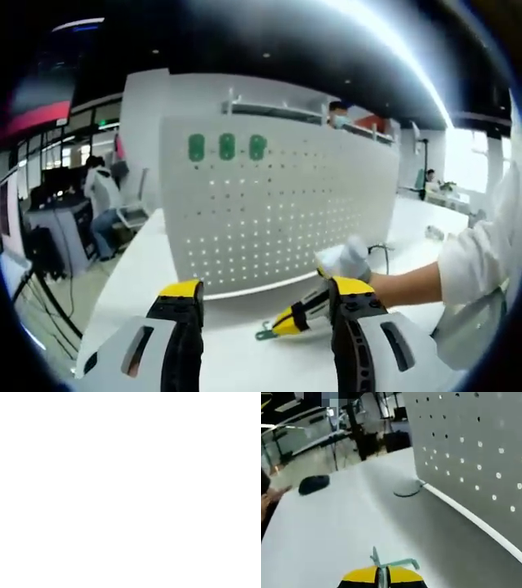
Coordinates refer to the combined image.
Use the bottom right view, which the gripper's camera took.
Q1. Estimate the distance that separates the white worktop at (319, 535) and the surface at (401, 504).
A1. Around 142 millimeters.

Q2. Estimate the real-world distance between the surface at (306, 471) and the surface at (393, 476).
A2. Around 3943 millimeters.

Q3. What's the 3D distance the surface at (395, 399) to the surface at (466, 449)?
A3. Around 5301 millimeters.

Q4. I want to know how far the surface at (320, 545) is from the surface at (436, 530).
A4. Around 161 millimeters.

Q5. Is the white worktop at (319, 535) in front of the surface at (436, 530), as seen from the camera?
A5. No.

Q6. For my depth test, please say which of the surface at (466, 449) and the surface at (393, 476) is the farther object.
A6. The surface at (393, 476).

